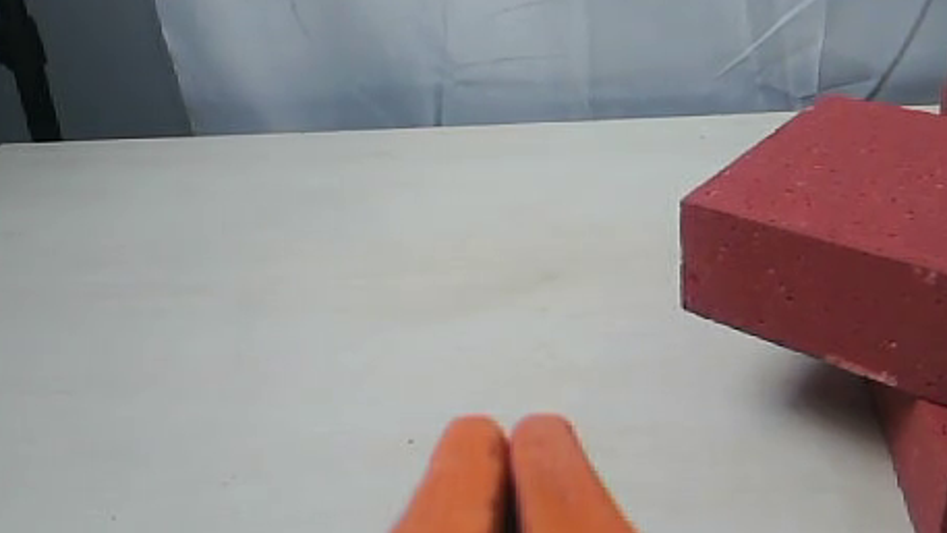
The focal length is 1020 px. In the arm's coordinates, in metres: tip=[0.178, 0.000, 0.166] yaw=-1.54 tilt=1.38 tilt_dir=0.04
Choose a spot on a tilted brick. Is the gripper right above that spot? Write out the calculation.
Tilted brick: at (935, 262)
Where the gripper would land: below the picture
Offset right in the picture: about 0.129 m
Offset up in the picture: about 0.174 m
Picture right, in the arm's axes = (cos(yaw), sin(yaw)) = (cos(-1.54), sin(-1.54)) = (0.031, -1.000)
Picture up, in the arm's axes = (-sin(yaw), cos(yaw)) = (1.000, 0.031)
Move = offset right * picture right + offset up * picture up = 0.129 * (0.031, -1.000) + 0.174 * (1.000, 0.031) = (0.178, -0.124) m
Goal = tip + move = (0.178, 0.000) + (0.178, -0.124) = (0.356, -0.124) m
Length of the move = sqrt(0.178^2 + (-0.124)^2) = 0.217 m
Lined up (within 0.02 m)? 0.217 >= 0.02, so no
